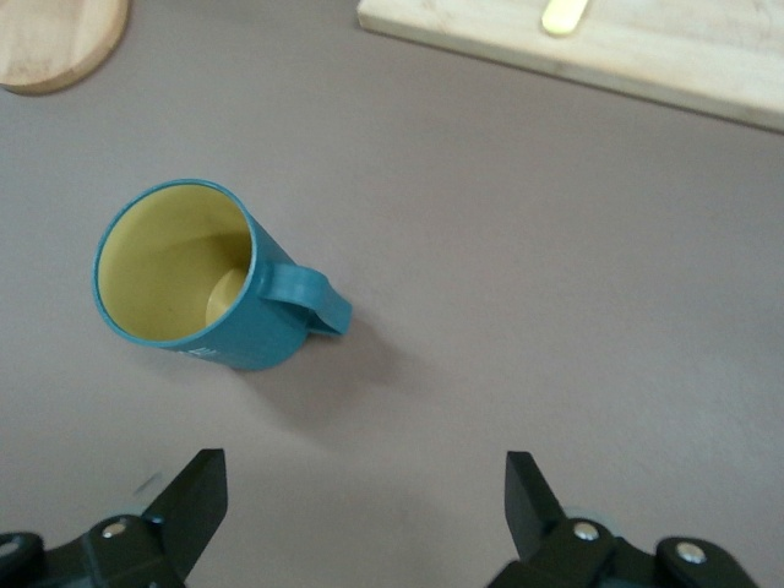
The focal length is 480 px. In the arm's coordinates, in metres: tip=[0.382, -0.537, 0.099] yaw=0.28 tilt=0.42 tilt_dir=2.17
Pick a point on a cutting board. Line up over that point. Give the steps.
Cutting board: pixel (706, 55)
Spot straight below the gripper: (406, 468)
Offset right in the picture: about 0.198 m
Offset up in the picture: about 0.239 m
Picture right, in the arm's axes = (cos(yaw), sin(yaw)) = (cos(0.28), sin(0.28)) = (0.961, 0.276)
Picture up, in the arm's axes = (-sin(yaw), cos(yaw)) = (-0.276, 0.961)
Move = offset right * picture right + offset up * picture up = 0.198 * (0.961, 0.276) + 0.239 * (-0.276, 0.961) = (0.124, 0.284) m
Goal = tip + move = (0.382, -0.537) + (0.124, 0.284) = (0.506, -0.253) m
Length of the move = sqrt(0.124^2 + 0.284^2) = 0.310 m
Lined up to begin with (within 0.02 m)? 0.310 >= 0.02, so no
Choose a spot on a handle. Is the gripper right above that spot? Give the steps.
Handle: pixel (295, 284)
Spot straight below the gripper: (406, 468)
Offset right in the picture: about -0.038 m
Offset up in the picture: about 0.083 m
Picture right, in the arm's axes = (cos(yaw), sin(yaw)) = (cos(0.28), sin(0.28)) = (0.961, 0.276)
Picture up, in the arm's axes = (-sin(yaw), cos(yaw)) = (-0.276, 0.961)
Move = offset right * picture right + offset up * picture up = -0.038 * (0.961, 0.276) + 0.083 * (-0.276, 0.961) = (-0.059, 0.069) m
Goal = tip + move = (0.382, -0.537) + (-0.059, 0.069) = (0.323, -0.468) m
Length of the move = sqrt((-0.059)^2 + 0.069^2) = 0.091 m
Lined up (within 0.02 m)? 0.091 >= 0.02, so no
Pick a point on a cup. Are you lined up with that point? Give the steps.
Cup: pixel (191, 281)
Spot straight below the gripper: (406, 468)
Offset right in the picture: about -0.125 m
Offset up in the picture: about 0.110 m
Picture right, in the arm's axes = (cos(yaw), sin(yaw)) = (cos(0.28), sin(0.28)) = (0.961, 0.276)
Picture up, in the arm's axes = (-sin(yaw), cos(yaw)) = (-0.276, 0.961)
Move = offset right * picture right + offset up * picture up = -0.125 * (0.961, 0.276) + 0.110 * (-0.276, 0.961) = (-0.150, 0.071) m
Goal = tip + move = (0.382, -0.537) + (-0.150, 0.071) = (0.232, -0.466) m
Length of the move = sqrt((-0.150)^2 + 0.071^2) = 0.166 m
Lined up (within 0.02 m)? 0.166 >= 0.02, so no
